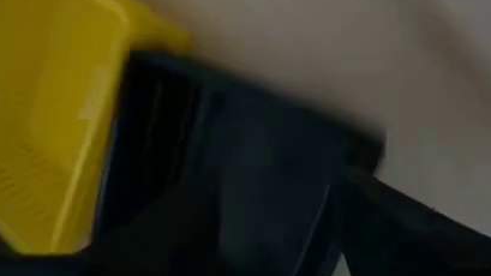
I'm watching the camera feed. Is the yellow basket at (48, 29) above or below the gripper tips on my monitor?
above
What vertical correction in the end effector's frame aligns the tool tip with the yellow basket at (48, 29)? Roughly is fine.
up by 2 cm
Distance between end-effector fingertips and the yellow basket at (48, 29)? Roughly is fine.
22 cm
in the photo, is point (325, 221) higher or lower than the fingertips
lower
